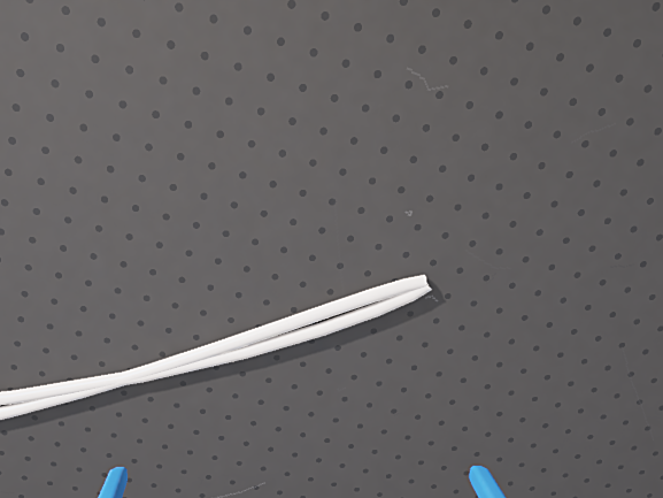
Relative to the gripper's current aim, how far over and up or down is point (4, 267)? left: 80 mm; up: 41 mm
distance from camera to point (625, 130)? 131 mm
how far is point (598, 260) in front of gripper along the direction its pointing 36 mm
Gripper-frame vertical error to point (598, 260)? up: 41 mm
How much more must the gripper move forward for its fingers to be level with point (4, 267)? 34 mm
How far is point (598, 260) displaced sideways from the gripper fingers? right: 86 mm
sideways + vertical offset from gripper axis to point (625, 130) right: 84 mm; up: 77 mm
